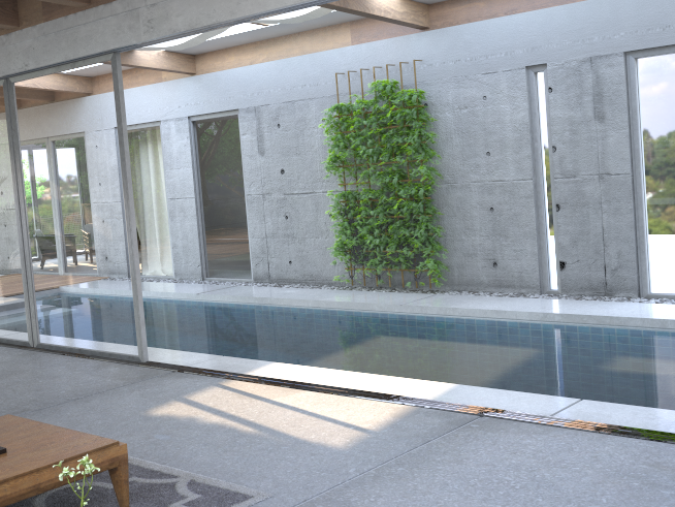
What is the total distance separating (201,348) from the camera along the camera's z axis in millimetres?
8887

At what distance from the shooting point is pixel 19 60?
858cm

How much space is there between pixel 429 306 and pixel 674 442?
5.03m

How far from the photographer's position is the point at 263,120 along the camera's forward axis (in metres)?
12.5

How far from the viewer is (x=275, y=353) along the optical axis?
838cm

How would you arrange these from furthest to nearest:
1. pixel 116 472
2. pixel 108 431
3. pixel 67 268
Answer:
pixel 67 268
pixel 108 431
pixel 116 472

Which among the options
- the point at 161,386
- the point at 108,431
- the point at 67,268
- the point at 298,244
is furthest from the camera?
the point at 298,244

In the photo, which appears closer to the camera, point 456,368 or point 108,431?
point 108,431

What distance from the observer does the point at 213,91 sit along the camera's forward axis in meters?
13.1

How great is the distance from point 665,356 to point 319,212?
5.80m

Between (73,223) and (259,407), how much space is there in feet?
10.7

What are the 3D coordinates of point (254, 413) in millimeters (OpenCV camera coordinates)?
(-557, 1069, 6153)

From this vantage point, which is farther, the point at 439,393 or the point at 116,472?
the point at 439,393

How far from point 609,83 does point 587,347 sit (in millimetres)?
3051

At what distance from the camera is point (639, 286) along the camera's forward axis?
943 cm

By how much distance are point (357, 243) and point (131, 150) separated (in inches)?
199

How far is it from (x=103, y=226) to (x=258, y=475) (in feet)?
13.1

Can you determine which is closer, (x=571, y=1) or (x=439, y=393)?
(x=439, y=393)

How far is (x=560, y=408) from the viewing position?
5.76 m

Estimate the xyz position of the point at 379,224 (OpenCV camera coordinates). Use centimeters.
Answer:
(51, -36, 1121)

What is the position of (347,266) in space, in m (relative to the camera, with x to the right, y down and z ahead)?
(0.12, 0.17, 11.69)

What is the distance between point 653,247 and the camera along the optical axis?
9293 millimetres

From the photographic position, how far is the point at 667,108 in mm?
9023
